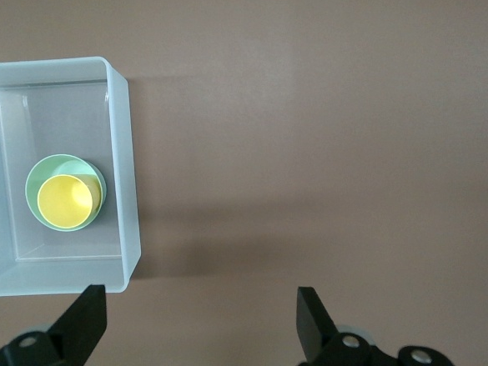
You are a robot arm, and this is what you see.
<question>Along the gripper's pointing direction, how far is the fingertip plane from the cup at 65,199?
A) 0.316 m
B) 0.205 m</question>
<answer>A</answer>
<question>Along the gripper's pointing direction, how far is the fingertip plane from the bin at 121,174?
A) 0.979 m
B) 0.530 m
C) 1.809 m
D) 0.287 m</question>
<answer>D</answer>
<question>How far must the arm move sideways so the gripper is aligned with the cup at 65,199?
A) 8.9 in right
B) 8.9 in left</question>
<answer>B</answer>
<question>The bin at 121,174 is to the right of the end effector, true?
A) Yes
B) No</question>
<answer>B</answer>
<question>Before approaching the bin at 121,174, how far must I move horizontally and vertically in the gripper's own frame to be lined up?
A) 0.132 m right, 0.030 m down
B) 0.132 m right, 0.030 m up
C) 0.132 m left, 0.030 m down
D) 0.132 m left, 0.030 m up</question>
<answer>D</answer>
